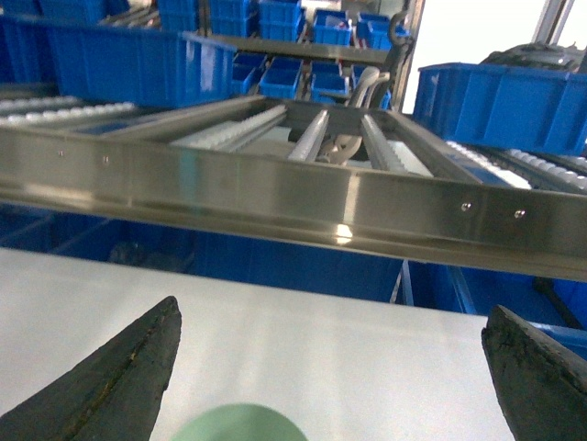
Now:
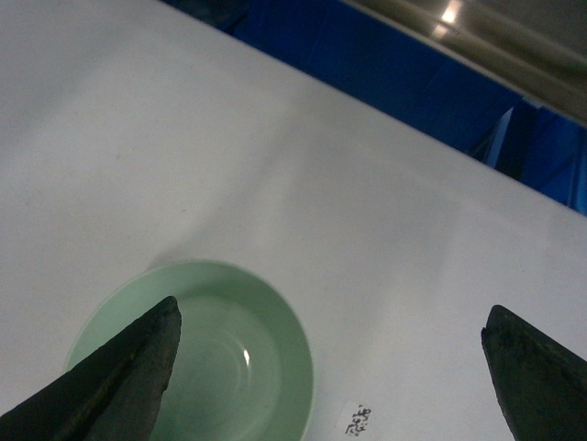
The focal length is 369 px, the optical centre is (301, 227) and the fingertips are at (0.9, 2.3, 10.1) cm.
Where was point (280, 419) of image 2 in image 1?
out of view
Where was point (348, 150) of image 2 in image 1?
[296, 321]
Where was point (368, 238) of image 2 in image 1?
[329, 373]
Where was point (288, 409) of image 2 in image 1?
out of view
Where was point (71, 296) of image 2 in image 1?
out of view
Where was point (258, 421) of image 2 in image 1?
out of view
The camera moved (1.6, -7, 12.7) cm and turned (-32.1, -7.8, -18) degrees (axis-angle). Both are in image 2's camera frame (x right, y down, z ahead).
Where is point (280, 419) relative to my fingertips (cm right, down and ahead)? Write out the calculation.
Same point in image 1: out of view, so can't triangulate
Estimated depth ≈ 20.5 cm
Right of the camera = (x - centre x) · depth / focal length = (280 - 301) · 20.5 / 369 = -1.2 cm
Down from the camera = (y - centre y) · depth / focal length = (419 - 227) · 20.5 / 369 = 10.7 cm
Offset = (right, down, depth) - fingertips = (-1.2, 10.7, 20.5) - (0.9, 2.3, 10.1) = (-2.1, 8.4, 10.4) cm
Is that point where the fingertips would close? no
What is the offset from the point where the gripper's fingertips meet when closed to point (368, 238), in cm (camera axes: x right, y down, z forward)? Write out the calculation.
Same point in image 1: (329, 373)
Lens distortion: small
Without the rotation = (329, 373) rotated by (32.1, 7.8, 18) degrees = (365, 171)
Disparity in y = 171 - 238 = -67 px
Pixels from centre = 171 - 227 = -56 px
Depth = (focal length · move down - pixels from centre · move ahead) / disparity = (369 · (-7) - (-56) · 12.7) / (-67) = (-2583 - (-711.2)) / (-67) = -1871.8 / (-67) = 27.9 cm
Right of the camera = (x - centre x) · depth / focal length = (368 - 301) · 27.9 / 369 = 5.1 cm
Down from the camera = (y - centre y) · depth / focal length = (238 - 227) · 27.9 / 369 = 0.8 cm
Offset = (right, down, depth) - fingertips = (5.1, 0.8, 27.9) - (0.9, 2.3, 10.1) = (4.2, -1.5, 17.8) cm
Is that point where the fingertips would close? no
